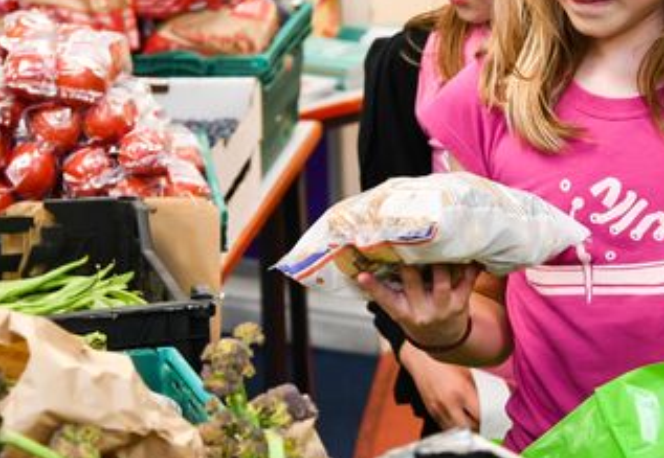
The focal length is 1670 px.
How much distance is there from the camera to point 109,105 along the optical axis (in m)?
2.41

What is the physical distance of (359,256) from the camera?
150 cm

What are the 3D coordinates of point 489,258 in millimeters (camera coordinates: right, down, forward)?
(141, 26, 1499)

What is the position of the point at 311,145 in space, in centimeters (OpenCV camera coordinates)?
(-4, -17, 349)

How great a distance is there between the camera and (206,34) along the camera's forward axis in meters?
3.15

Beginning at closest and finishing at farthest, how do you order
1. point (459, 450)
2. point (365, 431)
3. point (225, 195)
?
point (459, 450), point (225, 195), point (365, 431)

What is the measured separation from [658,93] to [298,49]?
6.13ft

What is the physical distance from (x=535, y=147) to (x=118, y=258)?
1.93 ft

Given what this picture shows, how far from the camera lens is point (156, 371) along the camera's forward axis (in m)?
1.70

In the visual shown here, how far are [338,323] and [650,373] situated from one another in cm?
326

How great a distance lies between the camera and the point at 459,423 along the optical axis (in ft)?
6.58

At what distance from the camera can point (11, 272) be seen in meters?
2.08

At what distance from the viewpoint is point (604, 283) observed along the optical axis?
1697 millimetres

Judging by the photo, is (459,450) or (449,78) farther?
(449,78)

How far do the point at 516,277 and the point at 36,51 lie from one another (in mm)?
898

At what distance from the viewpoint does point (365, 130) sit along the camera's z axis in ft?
7.48

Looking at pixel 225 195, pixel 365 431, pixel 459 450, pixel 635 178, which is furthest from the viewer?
pixel 365 431

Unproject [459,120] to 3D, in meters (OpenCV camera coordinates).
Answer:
(0.14, -0.12, 1.83)

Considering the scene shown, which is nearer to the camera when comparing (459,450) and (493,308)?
(459,450)

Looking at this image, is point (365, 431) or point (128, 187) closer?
point (128, 187)

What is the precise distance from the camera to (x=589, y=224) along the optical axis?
66.6 inches

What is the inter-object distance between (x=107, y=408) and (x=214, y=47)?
203 cm

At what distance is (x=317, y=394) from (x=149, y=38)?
4.51 feet
